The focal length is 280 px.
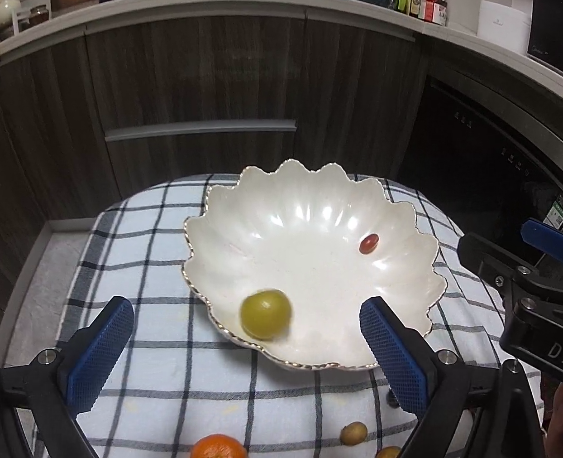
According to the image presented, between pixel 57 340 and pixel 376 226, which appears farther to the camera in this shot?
pixel 376 226

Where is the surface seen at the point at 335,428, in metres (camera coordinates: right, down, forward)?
(0.055, 0.182, 0.205)

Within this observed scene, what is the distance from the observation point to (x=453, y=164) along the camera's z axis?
26.21 inches

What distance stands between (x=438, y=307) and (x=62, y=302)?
102.6cm

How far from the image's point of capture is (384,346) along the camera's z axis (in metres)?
0.091

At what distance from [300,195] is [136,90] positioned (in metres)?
0.578

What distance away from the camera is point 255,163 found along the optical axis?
0.861m

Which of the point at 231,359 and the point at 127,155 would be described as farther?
the point at 127,155

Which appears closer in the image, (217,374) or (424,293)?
(217,374)

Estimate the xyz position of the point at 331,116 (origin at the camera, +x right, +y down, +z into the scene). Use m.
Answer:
(0.161, -0.341, 0.794)

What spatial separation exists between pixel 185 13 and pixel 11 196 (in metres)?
0.806

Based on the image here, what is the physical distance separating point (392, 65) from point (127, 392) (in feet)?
3.121

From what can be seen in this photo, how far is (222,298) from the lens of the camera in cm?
26.5

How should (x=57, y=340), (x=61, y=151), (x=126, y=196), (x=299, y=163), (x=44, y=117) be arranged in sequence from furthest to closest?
(x=126, y=196) > (x=61, y=151) > (x=44, y=117) > (x=299, y=163) > (x=57, y=340)

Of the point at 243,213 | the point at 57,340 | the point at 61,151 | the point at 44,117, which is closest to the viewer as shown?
the point at 57,340

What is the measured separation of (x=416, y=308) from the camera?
260 mm

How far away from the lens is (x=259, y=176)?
1.197 ft

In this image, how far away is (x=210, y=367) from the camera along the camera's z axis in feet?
0.775

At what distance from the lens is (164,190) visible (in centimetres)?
41.1

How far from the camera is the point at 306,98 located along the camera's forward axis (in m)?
0.742

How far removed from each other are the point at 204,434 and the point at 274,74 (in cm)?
77.3

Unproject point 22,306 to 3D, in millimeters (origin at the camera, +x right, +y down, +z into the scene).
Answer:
(-904, 291, 639)

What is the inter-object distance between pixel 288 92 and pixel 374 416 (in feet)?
2.487
